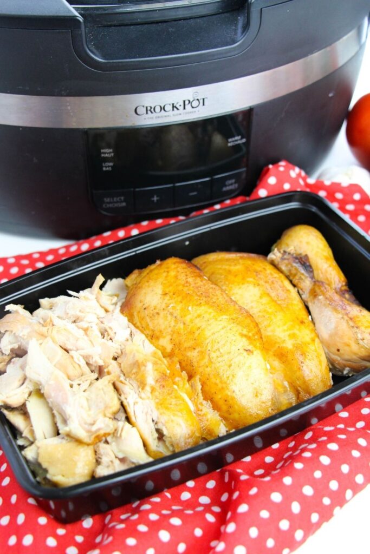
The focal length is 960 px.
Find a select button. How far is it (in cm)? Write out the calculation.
Pixel: (115, 201)
Edges: (93, 200), (133, 202)
Size in pixels = √((133 - 93)² + (202 - 200)²) = 40 px
True size ≈ 3.3 cm
Distance from the camera = focal length · true size / size in pixels = 960 · 3.3 / 40 = 79.2 cm
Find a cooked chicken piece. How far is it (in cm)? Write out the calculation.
Pixel: (205, 337)
Edges: (145, 269), (272, 414)
Size in pixels = √((272 - 145)² + (414 - 269)²) = 193 px
True size ≈ 13.9 cm
Distance from the camera = focal length · true size / size in pixels = 960 · 13.9 / 193 = 69.1 cm
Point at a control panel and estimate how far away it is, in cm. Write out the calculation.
Pixel: (167, 164)
Edges: (89, 178), (246, 151)
Size in pixels = √((246 - 89)² + (178 - 151)²) = 159 px
True size ≈ 13.1 cm
Distance from the camera = focal length · true size / size in pixels = 960 · 13.1 / 159 = 79.1 cm
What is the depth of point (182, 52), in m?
0.711
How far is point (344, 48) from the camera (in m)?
0.801
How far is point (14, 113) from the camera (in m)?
0.733
